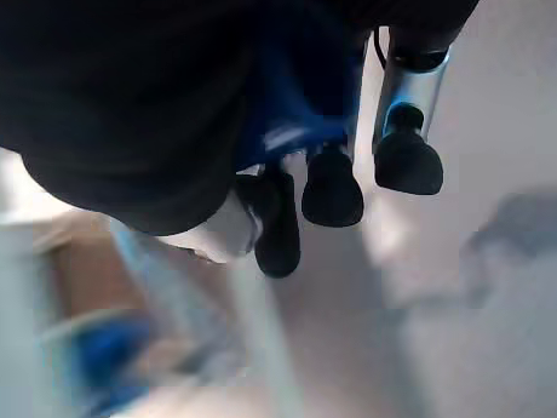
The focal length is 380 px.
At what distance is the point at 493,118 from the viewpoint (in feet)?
1.492

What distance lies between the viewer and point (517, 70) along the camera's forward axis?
1.439ft

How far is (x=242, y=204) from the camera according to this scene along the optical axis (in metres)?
0.095

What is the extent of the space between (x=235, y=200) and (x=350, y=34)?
0.149ft

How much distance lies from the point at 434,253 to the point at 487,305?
87mm

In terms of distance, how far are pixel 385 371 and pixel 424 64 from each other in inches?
20.75

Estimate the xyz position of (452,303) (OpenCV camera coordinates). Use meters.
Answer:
(0.222, 0.121, 0.480)

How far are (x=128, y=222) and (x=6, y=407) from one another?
0.606ft

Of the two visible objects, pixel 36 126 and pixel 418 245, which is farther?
pixel 418 245

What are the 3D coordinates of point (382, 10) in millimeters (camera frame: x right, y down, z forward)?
(22, -42, 83)

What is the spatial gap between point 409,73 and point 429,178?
1.28 inches

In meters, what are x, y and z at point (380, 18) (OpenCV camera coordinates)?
(0.022, -0.041, 0.085)

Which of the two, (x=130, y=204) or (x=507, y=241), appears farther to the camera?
(x=507, y=241)

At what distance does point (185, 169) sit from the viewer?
0.215 feet

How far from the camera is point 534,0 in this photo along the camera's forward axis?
430mm

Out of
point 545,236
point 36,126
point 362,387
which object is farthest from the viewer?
point 362,387

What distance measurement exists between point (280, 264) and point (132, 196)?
57 mm

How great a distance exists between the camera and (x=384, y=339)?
0.546m

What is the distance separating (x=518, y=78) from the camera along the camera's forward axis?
0.437 meters

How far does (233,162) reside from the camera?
84 mm

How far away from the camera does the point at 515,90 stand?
1.443 feet

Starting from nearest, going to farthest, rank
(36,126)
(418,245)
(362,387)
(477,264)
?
(36,126), (477,264), (418,245), (362,387)

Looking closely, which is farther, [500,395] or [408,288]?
[408,288]
